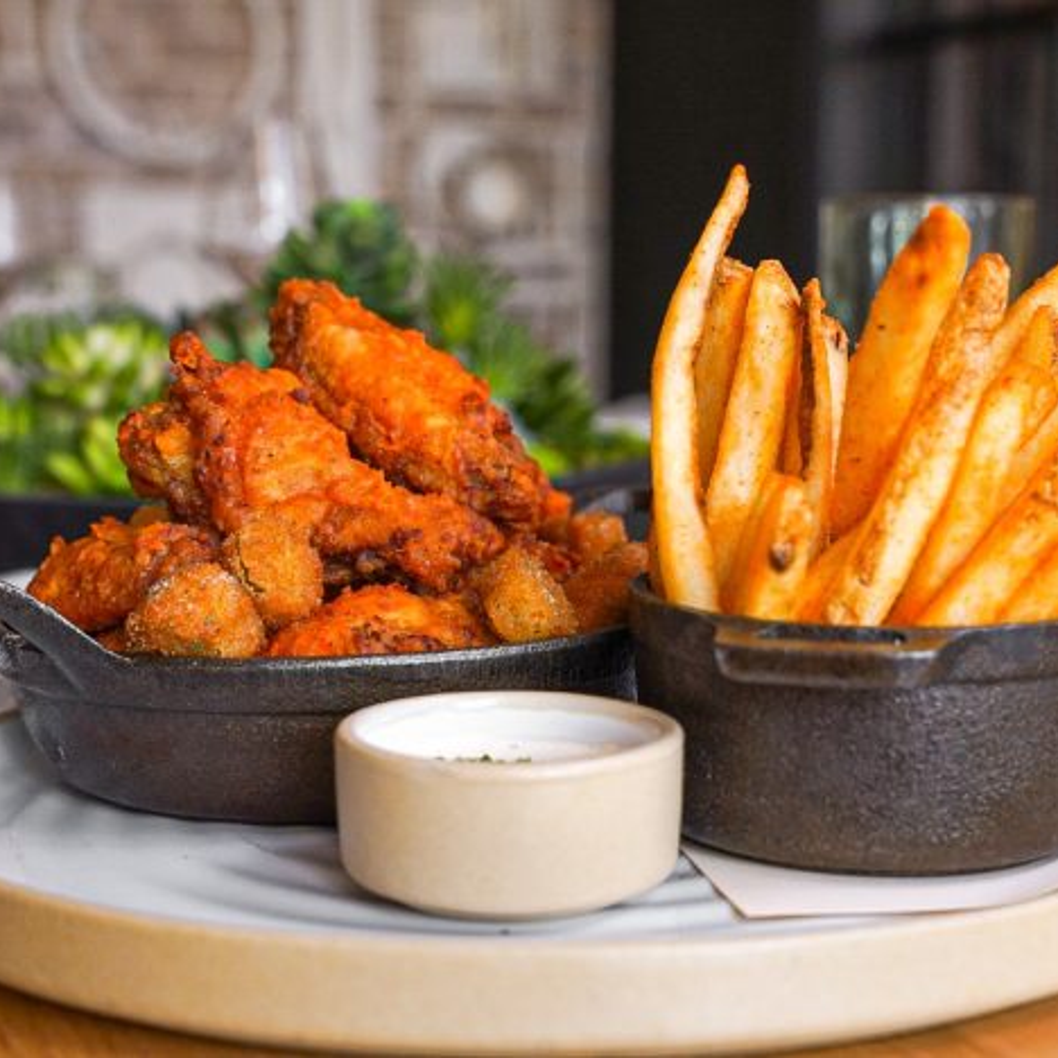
Q: What is the true 3D distance from the breaded chicken piece @ (297, 469) to the french fry @ (679, 414)? Use a full sentence.
A: The straight-line distance between the breaded chicken piece @ (297, 469) and the french fry @ (679, 414) is 10.9 centimetres.
Q: How much more depth does the breaded chicken piece @ (297, 469) have than the white napkin @ (937, 891)? Use a full sentence.
A: With the white napkin @ (937, 891) set to zero depth, the breaded chicken piece @ (297, 469) sits at 8.8 centimetres.
Q: How far back from the lens is the pile of french fries? Use a full sentence.
A: From where the picture was taken, the pile of french fries is about 53.1 centimetres away.
Q: Find the distance between the black cast iron pot @ (209, 701) and the camera. Use a full sentence.
A: The distance between the camera and the black cast iron pot @ (209, 701) comes out to 56.3 centimetres.
Q: What is the Euclidean distance between the white napkin @ (937, 891) and the pile of french fries @ (905, 441)? Reply in plain English.
A: Straight-line distance, the white napkin @ (937, 891) to the pile of french fries @ (905, 441): 9.1 centimetres.
Q: What is the distance between the camera and the french fry @ (679, 414)? Use a full sentence.
A: The french fry @ (679, 414) lies at roughly 54.9 centimetres from the camera.
Q: Estimate the camera's range to pixel (261, 408). Tell me briefly.
A: The camera depth at pixel (261, 408) is 61.8 centimetres.
